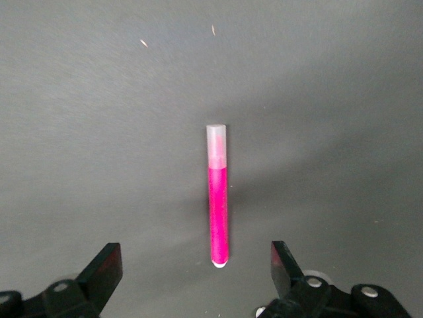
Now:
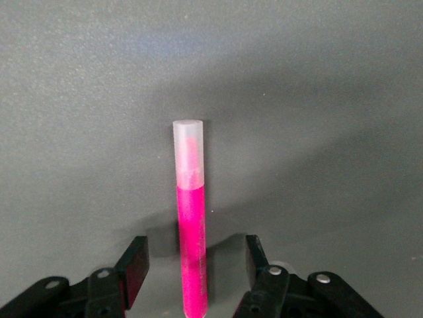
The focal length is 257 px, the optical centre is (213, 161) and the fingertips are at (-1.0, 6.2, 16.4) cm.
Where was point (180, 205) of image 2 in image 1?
[210, 180]
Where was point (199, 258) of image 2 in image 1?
[223, 218]
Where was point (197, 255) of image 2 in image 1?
[222, 215]
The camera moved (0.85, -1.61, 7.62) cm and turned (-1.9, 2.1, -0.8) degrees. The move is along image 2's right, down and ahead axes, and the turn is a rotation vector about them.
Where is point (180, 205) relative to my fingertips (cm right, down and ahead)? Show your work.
Match in image 1: (210, 180)
Lens distortion: small
With the camera's turn undone = (210, 180) rotated by (1.9, -2.1, 0.8) degrees = (200, 171)
Parallax in y = 171 - 205 = -34 px
Pixels from centre = 171 - 161 = 10 px
Depth = (focal length * move down - pixels from centre * move ahead) / parallax = (257 * (-1.61) - 10 * 7.62) / (-34) = (-413.77 - 76.2) / (-34) = -489.97 / (-34) = 14.4 cm
Right of the camera = (x - centre x) * depth / focal length = (180 - 213) * 14.4 / 257 = -1.8 cm
Down from the camera = (y - centre y) * depth / focal length = (205 - 161) * 14.4 / 257 = 2.5 cm
Offset = (right, down, depth) - fingertips = (-1.8, 2.5, 14.4) - (-1.0, 6.2, 16.4) = (-0.8, -3.7, -2.0) cm
Between the fingers? no
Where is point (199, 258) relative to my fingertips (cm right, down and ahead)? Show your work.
Match in image 1: (223, 218)
Lens distortion: small
With the camera's turn undone = (223, 218) rotated by (1.9, -2.1, 0.8) degrees = (213, 209)
Parallax in y = 209 - 258 = -49 px
Pixels from centre = 209 - 161 = 48 px
Depth = (focal length * move down - pixels from centre * move ahead) / parallax = (257 * (-1.61) - 48 * 7.62) / (-49) = (-413.77 - 365.76) / (-49) = -779.53 / (-49) = 15.9 cm
Right of the camera = (x - centre x) * depth / focal length = (199 - 213) * 15.9 / 257 = -0.9 cm
Down from the camera = (y - centre y) * depth / focal length = (258 - 161) * 15.9 / 257 = 6.0 cm
Offset = (right, down, depth) - fingertips = (-0.9, 6.0, 15.9) - (-1.0, 6.2, 16.4) = (0.1, -0.2, -0.5) cm
Between the fingers? yes
